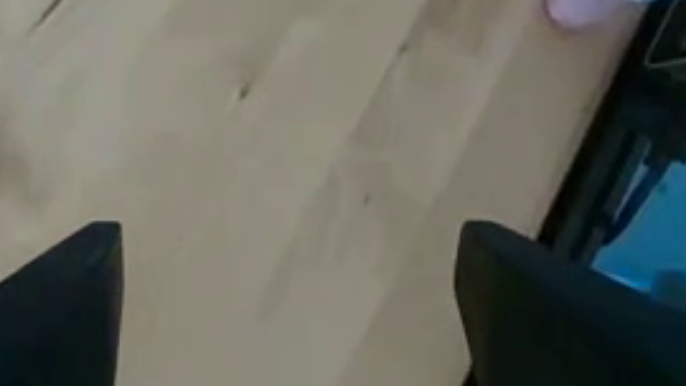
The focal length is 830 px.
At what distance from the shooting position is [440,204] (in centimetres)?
37.6

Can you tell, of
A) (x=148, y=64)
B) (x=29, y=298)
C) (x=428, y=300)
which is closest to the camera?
(x=29, y=298)

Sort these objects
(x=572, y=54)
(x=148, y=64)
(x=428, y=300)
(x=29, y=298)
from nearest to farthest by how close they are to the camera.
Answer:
(x=29, y=298) < (x=148, y=64) < (x=428, y=300) < (x=572, y=54)

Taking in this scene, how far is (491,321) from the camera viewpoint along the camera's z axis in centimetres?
9.6

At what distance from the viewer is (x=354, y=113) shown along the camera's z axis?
14.40 inches

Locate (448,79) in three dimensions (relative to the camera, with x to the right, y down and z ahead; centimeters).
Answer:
(4.6, -5.2, 38.2)

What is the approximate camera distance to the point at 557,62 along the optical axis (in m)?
0.400

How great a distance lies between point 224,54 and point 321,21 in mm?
47

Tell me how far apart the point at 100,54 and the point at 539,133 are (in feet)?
0.663

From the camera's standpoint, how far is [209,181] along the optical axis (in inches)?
13.52

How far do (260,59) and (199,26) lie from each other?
3.0cm

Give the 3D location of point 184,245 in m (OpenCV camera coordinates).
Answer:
(-0.067, 0.021, 0.338)

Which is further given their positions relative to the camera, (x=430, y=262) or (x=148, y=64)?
(x=430, y=262)

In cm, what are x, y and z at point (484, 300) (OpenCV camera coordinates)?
(1.5, 1.2, 9.9)

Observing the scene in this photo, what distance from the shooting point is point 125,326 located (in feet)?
1.079

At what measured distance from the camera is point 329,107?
0.362m

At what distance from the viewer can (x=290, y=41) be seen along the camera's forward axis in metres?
0.359

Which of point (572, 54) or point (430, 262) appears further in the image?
point (572, 54)

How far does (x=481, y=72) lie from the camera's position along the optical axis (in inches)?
15.23

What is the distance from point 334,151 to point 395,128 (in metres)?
0.030

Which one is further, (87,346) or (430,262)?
(430,262)

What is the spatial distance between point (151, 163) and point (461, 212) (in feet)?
0.456

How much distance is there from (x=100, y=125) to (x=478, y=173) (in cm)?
16.9
